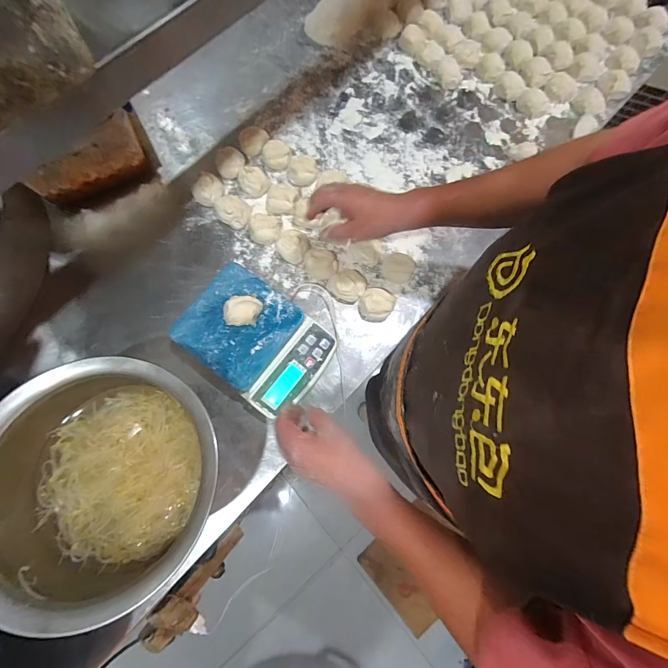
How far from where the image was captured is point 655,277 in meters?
0.17

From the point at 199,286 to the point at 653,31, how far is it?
3.120ft

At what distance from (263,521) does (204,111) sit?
1.16 metres

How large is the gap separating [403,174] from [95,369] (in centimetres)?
58.0

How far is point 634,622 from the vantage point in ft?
0.46

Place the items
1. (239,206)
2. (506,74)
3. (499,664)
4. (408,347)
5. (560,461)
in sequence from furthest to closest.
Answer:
(506,74) → (239,206) → (408,347) → (499,664) → (560,461)

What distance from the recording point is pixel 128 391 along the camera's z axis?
0.47 m

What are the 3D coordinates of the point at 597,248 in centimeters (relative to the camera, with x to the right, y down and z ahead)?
(16.0, -5.2, 20.8)

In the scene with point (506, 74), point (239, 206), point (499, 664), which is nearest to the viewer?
point (499, 664)

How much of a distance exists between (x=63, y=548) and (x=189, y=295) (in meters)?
0.37

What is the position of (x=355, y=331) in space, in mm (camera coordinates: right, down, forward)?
(34, -4, 555)

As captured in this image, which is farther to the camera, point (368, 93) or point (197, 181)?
point (368, 93)

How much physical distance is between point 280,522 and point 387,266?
3.293ft

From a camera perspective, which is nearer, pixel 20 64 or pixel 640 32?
pixel 20 64

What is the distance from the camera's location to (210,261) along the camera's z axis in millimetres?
589

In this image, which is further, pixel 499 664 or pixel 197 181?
pixel 197 181

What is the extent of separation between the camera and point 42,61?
0.26 metres

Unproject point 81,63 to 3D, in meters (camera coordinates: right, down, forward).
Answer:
(-0.209, -0.225, 0.285)

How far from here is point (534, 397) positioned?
20.8 cm

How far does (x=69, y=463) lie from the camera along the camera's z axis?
0.44 meters

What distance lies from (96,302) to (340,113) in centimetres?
56.1

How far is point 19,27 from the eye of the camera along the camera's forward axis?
242mm

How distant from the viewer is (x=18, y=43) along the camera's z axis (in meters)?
0.25
